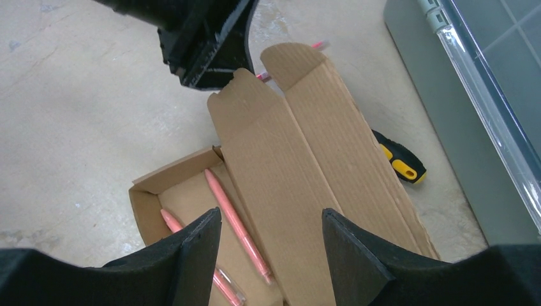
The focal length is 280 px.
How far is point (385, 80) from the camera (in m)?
0.352
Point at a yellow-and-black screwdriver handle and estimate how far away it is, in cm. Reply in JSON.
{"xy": [408, 167], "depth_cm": 29.8}
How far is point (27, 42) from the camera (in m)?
0.382
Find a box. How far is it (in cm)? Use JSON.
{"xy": [305, 165], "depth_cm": 22.6}
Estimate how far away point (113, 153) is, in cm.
34.2
